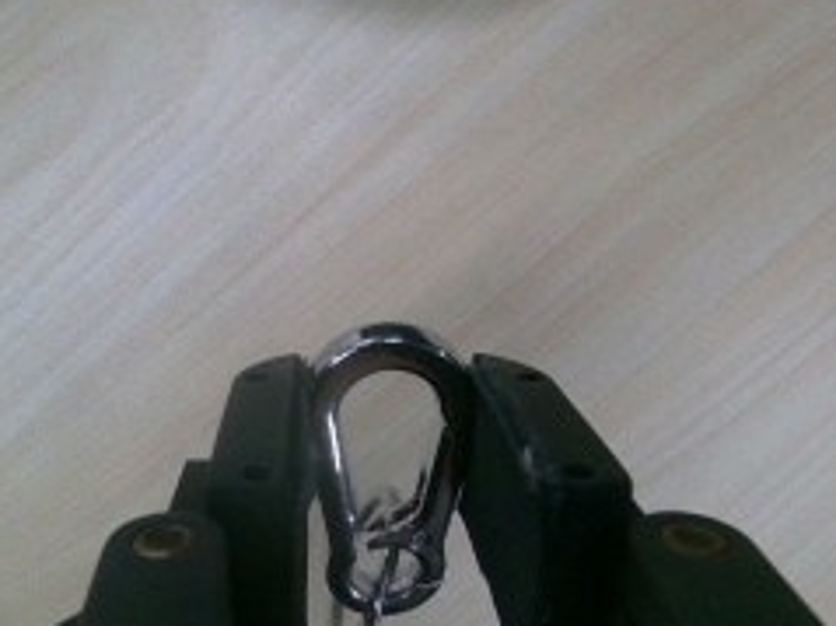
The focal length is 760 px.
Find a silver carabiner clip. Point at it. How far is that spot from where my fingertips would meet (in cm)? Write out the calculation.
Where the fingertips would meet: pixel (379, 421), depth ≈ 11.4 cm
Silver carabiner clip: pixel (379, 347), depth ≈ 11.4 cm
Ahead = object depth - fingertip depth = 11.4 - 11.4 = 0.0 cm
Right of the fingertips ≈ 0.0 cm
Down from the fingertips ≈ -1.1 cm
Total distance = sqrt(ahead^2 + right^2 + down^2) = sqrt(0.0^2 + 0.0^2 + (-1.1)^2) = 1.1 cm
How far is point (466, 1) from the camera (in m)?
0.178
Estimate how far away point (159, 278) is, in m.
0.183
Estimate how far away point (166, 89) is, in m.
0.177
